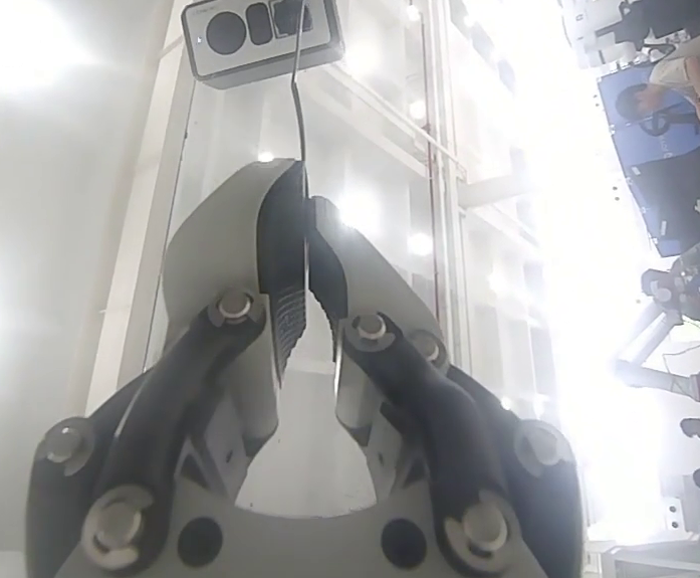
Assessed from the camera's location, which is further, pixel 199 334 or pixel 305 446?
pixel 305 446

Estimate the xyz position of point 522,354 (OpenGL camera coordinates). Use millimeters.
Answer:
(2008, -741, -5958)

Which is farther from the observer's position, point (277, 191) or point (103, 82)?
point (103, 82)

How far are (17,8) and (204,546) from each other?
498.0 centimetres

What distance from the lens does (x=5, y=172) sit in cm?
338.7

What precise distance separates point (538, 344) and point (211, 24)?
20.233ft

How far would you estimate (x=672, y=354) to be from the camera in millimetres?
3505

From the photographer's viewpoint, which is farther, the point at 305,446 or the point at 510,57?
the point at 510,57

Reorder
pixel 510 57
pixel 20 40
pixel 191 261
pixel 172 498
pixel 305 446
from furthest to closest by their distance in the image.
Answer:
pixel 510 57
pixel 305 446
pixel 20 40
pixel 191 261
pixel 172 498

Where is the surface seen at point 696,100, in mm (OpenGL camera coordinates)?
(1947, 1043, -2640)

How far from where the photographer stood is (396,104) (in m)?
5.900

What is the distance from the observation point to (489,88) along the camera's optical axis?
583.4 cm

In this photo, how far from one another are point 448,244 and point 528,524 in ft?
19.863

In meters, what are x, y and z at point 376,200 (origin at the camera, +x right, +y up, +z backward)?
(0.319, 1.064, -5.781)

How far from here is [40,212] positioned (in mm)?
3601

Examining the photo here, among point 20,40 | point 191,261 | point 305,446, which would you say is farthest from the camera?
point 305,446

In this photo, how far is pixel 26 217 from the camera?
351.9 cm

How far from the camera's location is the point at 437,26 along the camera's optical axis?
6.093 m

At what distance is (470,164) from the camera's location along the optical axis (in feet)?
19.453

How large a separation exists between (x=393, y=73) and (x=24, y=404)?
5.332 metres

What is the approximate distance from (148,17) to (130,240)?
2.380 meters

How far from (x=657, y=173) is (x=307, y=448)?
381.7 centimetres

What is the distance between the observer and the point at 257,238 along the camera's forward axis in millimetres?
99
